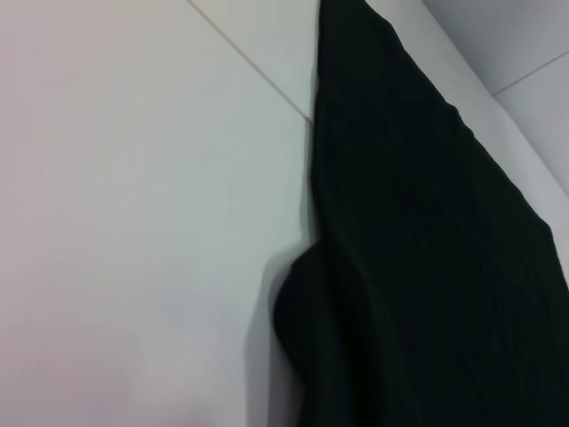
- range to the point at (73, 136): 21 cm
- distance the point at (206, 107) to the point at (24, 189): 12 cm
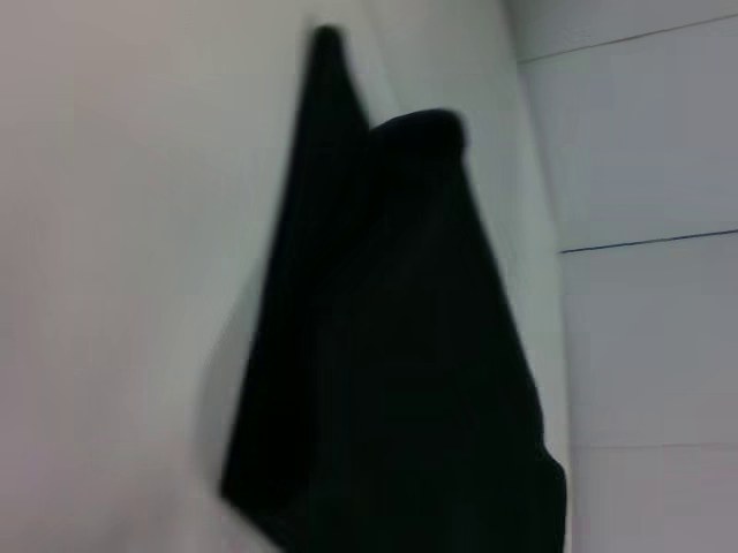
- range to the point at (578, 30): 102 cm
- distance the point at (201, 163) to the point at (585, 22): 94 cm
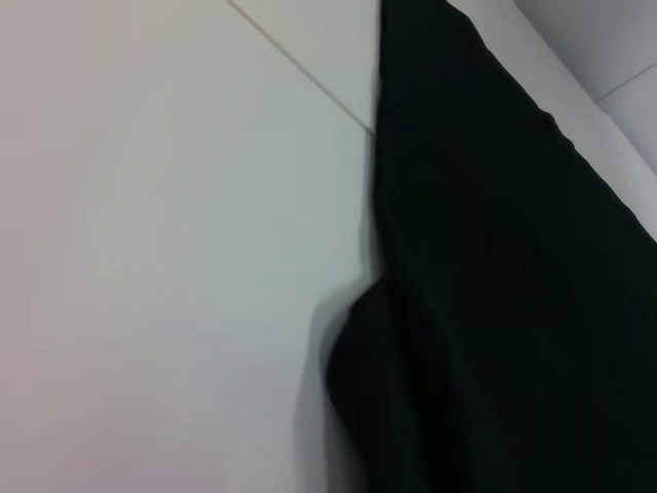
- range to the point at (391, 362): 25 cm
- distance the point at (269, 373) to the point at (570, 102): 71 cm
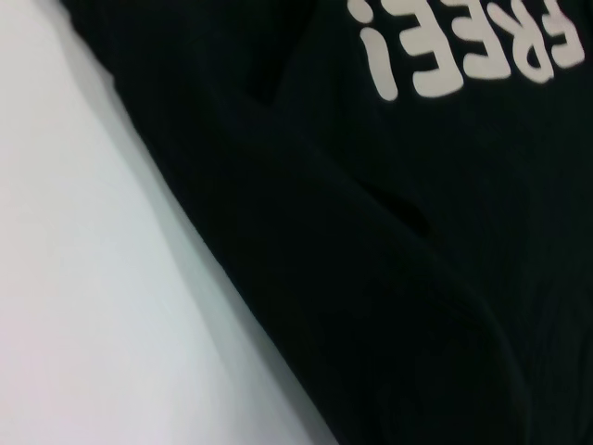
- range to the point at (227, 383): 18 cm
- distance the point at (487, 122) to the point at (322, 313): 15 cm
